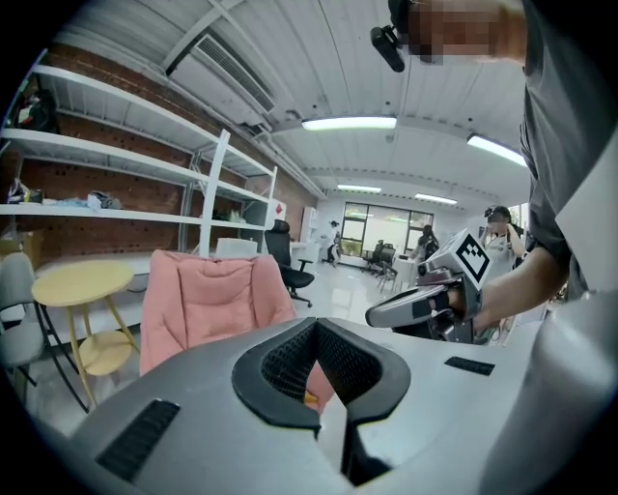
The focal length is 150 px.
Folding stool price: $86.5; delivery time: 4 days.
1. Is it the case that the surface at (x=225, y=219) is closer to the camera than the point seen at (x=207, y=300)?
no
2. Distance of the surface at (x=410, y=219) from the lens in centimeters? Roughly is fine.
441
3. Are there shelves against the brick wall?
Yes, there are.
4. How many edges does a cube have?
12 edges
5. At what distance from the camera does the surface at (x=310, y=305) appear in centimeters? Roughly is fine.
204
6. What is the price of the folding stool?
$86.5
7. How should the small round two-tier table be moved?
Clear anything off it first, then hold it firmly by its frame and keep it upright.
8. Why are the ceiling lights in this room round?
They aren't round; the ceiling lights are long and straight.
